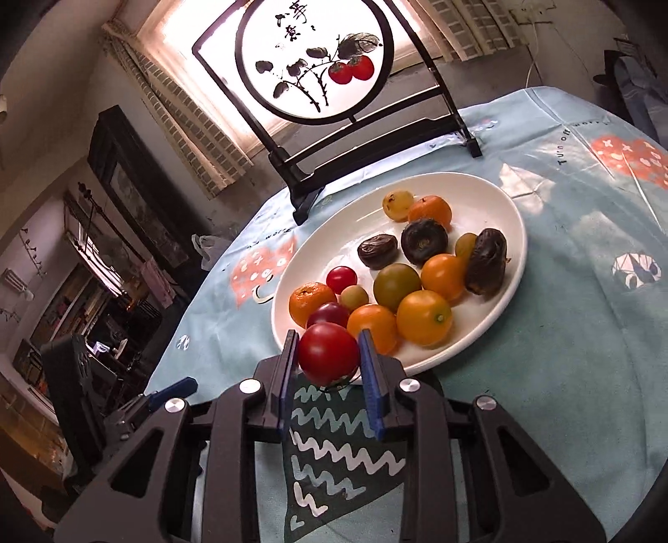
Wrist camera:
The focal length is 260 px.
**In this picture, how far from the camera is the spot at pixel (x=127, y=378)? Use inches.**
88.5 in from the camera.

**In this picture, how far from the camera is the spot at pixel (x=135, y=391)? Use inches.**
84.5 in from the camera.

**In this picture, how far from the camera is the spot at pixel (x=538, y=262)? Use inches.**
6.1 in from the camera.

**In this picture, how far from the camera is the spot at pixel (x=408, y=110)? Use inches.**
33.1 in from the camera.

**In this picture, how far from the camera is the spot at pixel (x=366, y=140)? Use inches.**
38.6 in from the camera.

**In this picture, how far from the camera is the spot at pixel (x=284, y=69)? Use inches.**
13.9 in from the camera.

